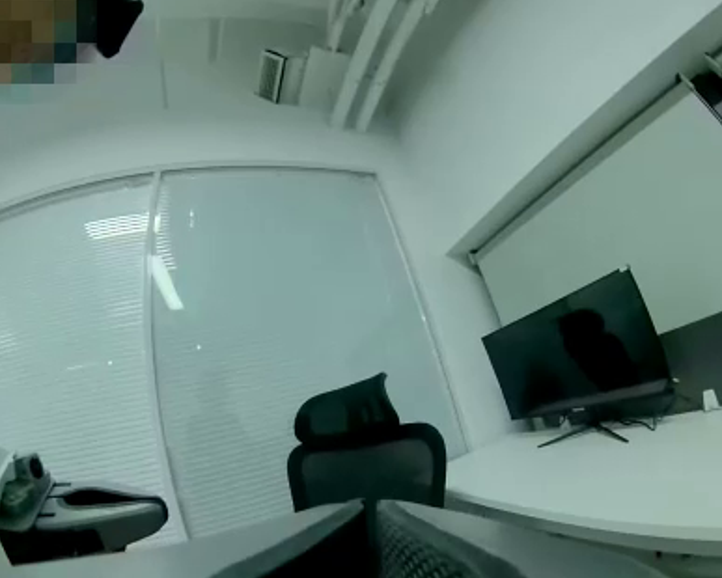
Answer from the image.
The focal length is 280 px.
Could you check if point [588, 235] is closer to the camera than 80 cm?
no
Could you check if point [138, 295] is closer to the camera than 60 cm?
no
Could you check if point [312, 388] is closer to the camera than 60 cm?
no
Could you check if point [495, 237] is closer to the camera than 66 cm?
no
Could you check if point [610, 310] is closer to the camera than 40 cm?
no
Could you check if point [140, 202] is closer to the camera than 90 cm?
no
